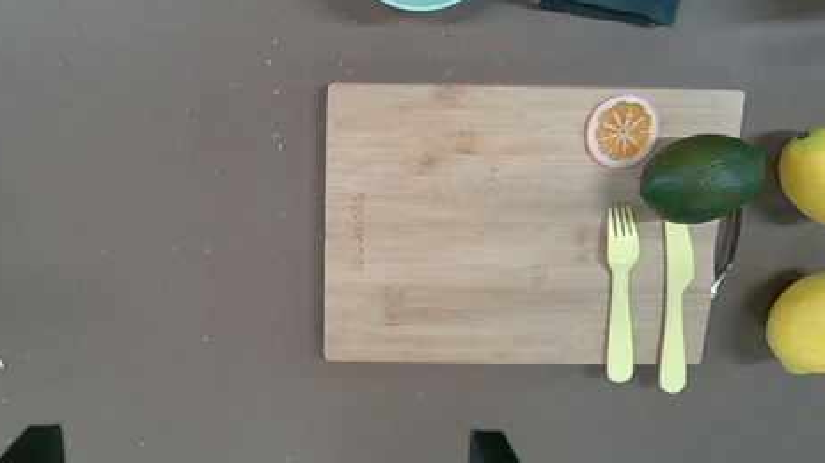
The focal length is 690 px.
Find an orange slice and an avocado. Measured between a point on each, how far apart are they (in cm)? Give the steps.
Orange slice: at (623, 126), depth ≈ 53.6 cm
Avocado: at (701, 176), depth ≈ 49.3 cm
Offset across the image ≈ 5.5 cm
Depth offset = 53.6 - 49.3 = 4.3 cm
Straight-line distance = √(offset across the image² + depth offset²) = √(5.5² + 4.3²) = 7.0 cm
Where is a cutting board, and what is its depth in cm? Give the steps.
Location: (469, 197)
Edge pixels: (531, 362), (534, 87)
Size in the image = √((534 - 531)² + (362 - 87)²) = 275 px
True size ≈ 23.5 cm
Distance = focal length × true size / size in the image = 690 × 23.5 / 275 = 59.0 cm
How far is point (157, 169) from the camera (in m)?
0.570
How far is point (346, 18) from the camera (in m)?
0.538
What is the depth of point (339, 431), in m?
0.627
